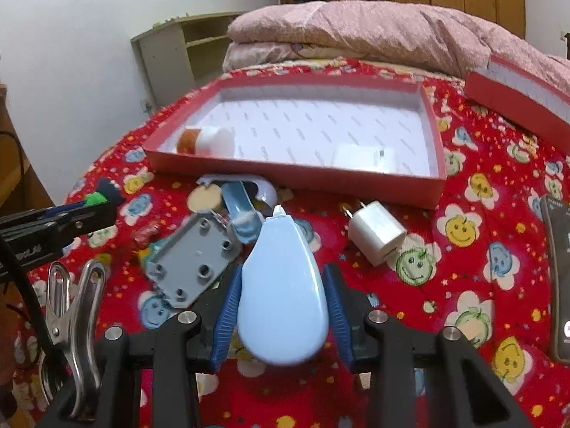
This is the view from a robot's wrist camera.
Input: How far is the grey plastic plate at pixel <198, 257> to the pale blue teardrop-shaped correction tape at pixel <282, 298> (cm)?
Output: They're about 8.9 cm apart.
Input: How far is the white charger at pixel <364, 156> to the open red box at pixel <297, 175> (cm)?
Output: They're about 5.5 cm apart.
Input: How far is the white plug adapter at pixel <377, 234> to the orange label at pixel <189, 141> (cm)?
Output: They're about 17.3 cm apart.
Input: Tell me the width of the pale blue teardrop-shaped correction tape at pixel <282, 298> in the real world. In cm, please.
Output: I'd put it at 3.4 cm.
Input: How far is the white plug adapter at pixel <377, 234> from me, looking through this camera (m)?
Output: About 0.139 m from the camera.
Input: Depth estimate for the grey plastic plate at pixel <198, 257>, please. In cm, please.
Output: 16.3 cm.
